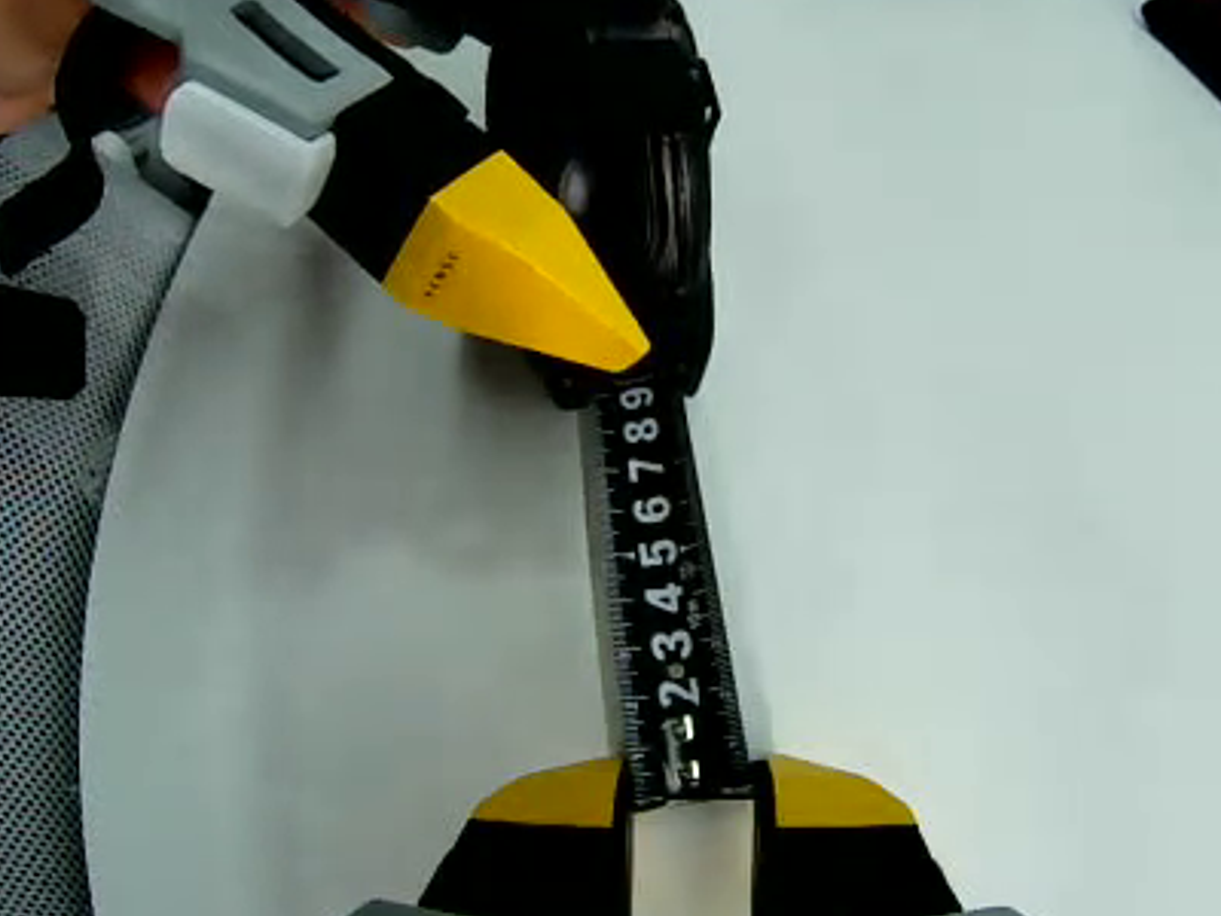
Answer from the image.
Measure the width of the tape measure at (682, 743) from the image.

About 2.3 cm.

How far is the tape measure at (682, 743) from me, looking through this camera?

About 10.8 cm.

